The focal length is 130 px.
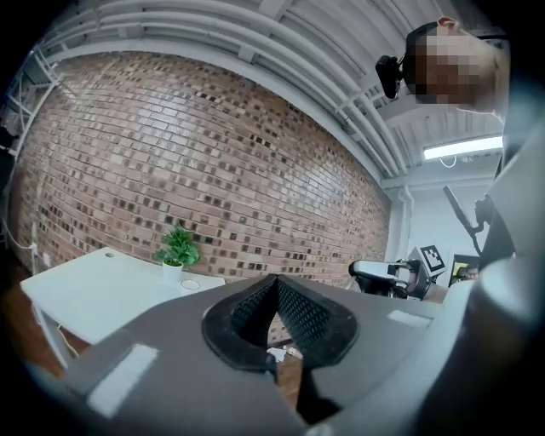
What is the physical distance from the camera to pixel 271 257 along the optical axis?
0.941m

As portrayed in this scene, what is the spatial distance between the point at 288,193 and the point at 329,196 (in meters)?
0.501

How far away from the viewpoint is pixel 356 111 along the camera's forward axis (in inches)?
38.29

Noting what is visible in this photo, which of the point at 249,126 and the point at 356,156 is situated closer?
the point at 249,126

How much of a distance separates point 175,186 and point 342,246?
163.6 cm

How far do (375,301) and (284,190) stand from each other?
3.173 feet

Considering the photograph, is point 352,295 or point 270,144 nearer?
point 352,295

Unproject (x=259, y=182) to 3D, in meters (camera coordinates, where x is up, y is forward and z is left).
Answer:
(0.235, 0.894, 0.103)

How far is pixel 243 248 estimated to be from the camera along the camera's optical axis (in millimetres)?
846

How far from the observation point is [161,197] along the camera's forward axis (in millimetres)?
610

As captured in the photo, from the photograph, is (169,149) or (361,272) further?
(169,149)

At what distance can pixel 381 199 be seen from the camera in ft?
6.458

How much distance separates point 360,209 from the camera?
1.554 metres

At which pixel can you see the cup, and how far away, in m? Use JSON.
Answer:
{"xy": [189, 283], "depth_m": 0.444}

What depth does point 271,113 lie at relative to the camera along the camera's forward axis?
934 millimetres

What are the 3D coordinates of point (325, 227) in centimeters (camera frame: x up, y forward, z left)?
(-12.0, 121.1, -51.1)

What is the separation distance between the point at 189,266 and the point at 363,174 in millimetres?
2264

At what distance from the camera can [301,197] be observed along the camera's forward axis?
1065 mm
